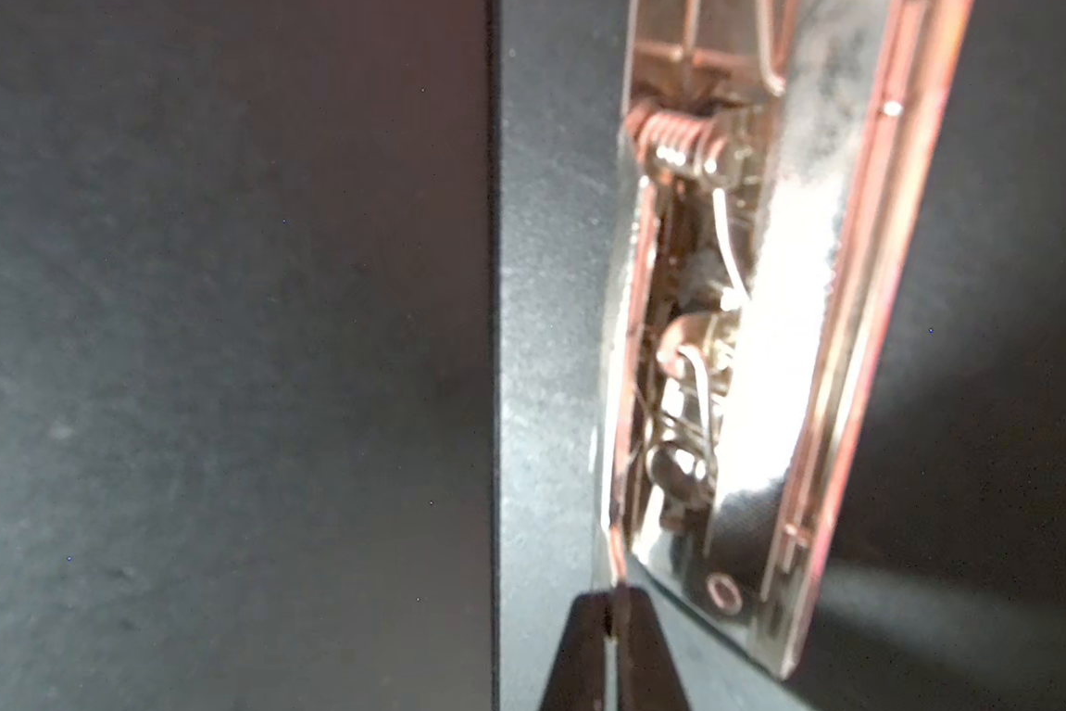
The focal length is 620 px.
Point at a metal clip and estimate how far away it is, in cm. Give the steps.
Position in the image: (721, 268)
Opposite edges: (622, 136), (916, 212)
Size in pixels = sqrt((916 - 622)^2 + (212 - 136)^2) = 304 px
Actual size ≈ 4.3 cm
Depth = focal length * actual size / size in pixels = 620 * 4.3 / 304 = 8.8 cm
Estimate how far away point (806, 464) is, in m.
0.087
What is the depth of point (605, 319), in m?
0.106
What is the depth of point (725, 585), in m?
0.098
